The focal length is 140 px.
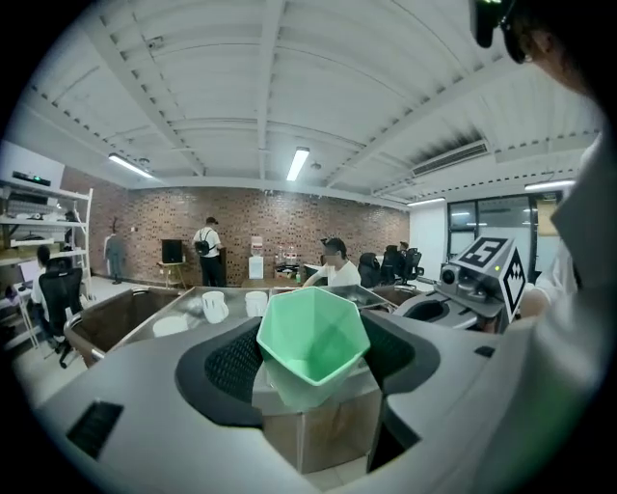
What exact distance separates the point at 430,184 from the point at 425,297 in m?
4.605

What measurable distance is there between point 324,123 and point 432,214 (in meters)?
4.551

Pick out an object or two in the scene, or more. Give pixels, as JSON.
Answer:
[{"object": "cup", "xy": [313, 333]}]

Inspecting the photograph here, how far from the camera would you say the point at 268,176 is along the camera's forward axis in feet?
10.697

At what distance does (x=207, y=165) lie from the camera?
8.670ft

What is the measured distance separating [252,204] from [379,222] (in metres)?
3.771

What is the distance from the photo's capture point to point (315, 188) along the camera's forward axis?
142.34 inches

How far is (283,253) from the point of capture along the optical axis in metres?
3.327

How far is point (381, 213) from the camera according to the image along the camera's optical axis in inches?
172.41

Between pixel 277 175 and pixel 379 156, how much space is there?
2.323 meters

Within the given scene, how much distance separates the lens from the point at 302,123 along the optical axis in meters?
1.658

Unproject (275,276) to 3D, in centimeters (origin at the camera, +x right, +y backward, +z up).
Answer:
(-78.7, -321.6, -71.8)

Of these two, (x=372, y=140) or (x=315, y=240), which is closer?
(x=372, y=140)

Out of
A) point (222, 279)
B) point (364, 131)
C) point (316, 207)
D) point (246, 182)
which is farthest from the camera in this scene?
point (316, 207)

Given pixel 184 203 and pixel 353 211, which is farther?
pixel 353 211

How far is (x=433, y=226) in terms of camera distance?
3.916 meters

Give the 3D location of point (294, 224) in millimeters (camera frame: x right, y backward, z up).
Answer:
(-374, -3530, 511)

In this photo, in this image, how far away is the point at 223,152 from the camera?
2268 mm
